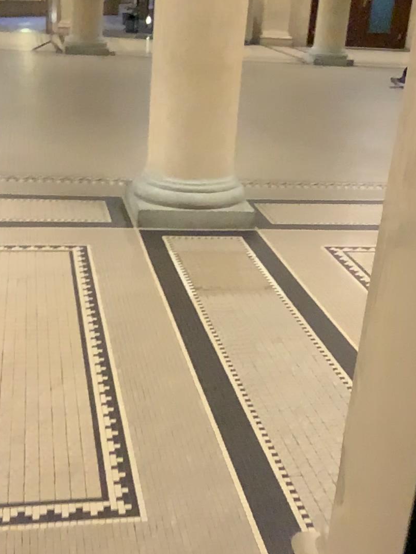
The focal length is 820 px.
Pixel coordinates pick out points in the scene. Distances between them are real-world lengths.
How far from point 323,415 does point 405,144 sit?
178 cm

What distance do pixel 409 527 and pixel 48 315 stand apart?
2765mm

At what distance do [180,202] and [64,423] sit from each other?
2478mm

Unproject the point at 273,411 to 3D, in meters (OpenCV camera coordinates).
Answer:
(0.23, 0.48, 2.90)

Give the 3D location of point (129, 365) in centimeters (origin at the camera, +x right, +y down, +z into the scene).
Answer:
(-30, 34, 315)

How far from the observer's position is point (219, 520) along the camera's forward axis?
228cm

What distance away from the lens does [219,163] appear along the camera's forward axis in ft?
16.3

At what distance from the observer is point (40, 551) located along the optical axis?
6.86 ft

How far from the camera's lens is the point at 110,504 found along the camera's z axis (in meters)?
2.31

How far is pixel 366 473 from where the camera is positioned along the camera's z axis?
135cm

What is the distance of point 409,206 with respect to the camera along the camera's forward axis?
1.20 m

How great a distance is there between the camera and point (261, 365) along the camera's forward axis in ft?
10.6

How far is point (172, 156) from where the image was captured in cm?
489

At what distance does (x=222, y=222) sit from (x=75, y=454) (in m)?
2.65

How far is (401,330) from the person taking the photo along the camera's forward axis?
1175mm

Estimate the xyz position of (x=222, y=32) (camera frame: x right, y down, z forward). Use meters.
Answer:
(0.08, -1.37, 4.70)
